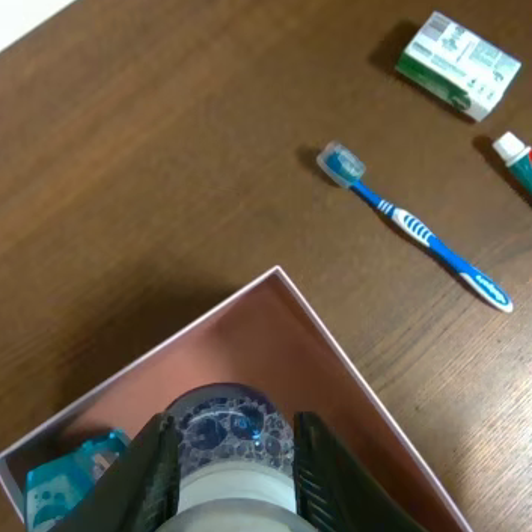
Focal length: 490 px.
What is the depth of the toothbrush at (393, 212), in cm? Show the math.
Physical size ≈ 18.7 cm
Endpoints: (324, 150), (502, 311)
Size in pixels = √((502 − 324)² + (311 − 150)²) = 240 px
Distance = focal length × physical size / size in pixels = 490 × 18.7 / 240 = 38.2 cm
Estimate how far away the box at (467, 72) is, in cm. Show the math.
Physical size ≈ 8.5 cm
Endpoints: (413, 38), (503, 94)
Size in pixels = √((503 − 413)² + (94 − 38)²) = 106 px
Distance = focal length × physical size / size in pixels = 490 × 8.5 / 106 = 39.3 cm
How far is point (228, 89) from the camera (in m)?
0.42
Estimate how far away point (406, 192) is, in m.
0.40
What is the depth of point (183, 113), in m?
0.41
